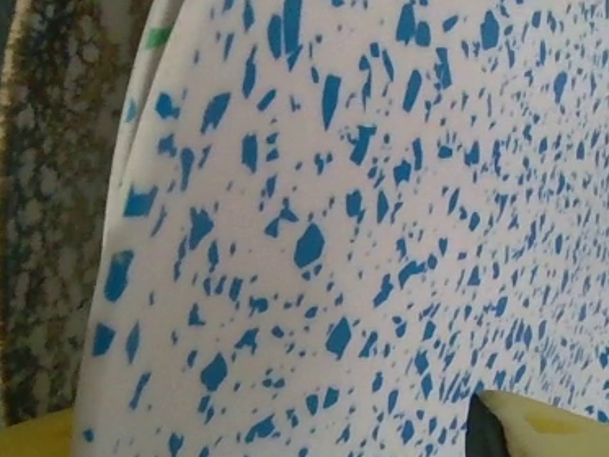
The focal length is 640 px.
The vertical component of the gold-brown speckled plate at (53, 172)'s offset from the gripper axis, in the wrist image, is 0.036 meters up.
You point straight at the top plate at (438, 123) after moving 0.026 meters right and 0.029 meters up.
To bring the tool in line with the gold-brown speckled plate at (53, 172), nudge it left.
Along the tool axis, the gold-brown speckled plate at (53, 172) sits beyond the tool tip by 0.009 meters.
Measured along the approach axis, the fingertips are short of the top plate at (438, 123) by 0.051 meters.
